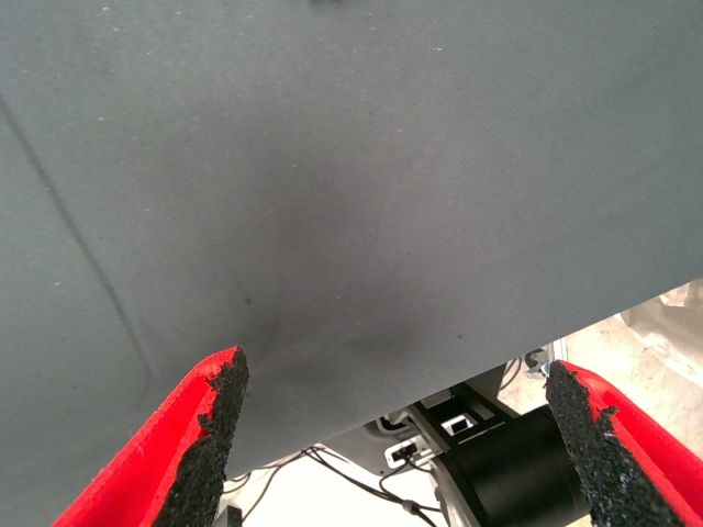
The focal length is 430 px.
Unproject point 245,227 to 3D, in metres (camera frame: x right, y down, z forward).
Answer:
(-0.046, -0.016, 0.173)

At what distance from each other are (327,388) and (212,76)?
0.465 ft

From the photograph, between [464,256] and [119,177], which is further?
[464,256]

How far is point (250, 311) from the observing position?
184 mm

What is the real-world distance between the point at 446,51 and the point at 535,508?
1.425ft

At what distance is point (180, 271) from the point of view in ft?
0.561

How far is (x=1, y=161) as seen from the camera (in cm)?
14.5

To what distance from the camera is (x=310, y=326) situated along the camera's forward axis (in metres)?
0.193

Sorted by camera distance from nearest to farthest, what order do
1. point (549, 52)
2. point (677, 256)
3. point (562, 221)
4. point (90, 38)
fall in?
point (90, 38), point (549, 52), point (562, 221), point (677, 256)

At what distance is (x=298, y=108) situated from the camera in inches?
6.53

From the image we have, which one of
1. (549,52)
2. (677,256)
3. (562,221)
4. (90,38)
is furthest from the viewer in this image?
(677,256)

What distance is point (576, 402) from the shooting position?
0.084m

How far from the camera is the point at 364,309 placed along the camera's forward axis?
7.76 inches

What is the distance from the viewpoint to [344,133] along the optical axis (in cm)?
17.3

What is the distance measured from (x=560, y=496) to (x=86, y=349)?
44.9cm

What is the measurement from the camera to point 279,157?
16.9 cm

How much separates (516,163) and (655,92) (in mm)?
80

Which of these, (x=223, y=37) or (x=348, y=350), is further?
(x=348, y=350)

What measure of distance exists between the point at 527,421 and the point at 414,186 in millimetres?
391

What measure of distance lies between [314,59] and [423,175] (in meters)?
0.064

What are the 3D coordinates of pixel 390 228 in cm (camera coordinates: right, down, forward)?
(1.4, -1.7, 19.0)

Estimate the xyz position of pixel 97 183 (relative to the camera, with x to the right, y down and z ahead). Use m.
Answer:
(-0.096, -0.031, 0.155)

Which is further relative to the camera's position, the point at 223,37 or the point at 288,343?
the point at 288,343
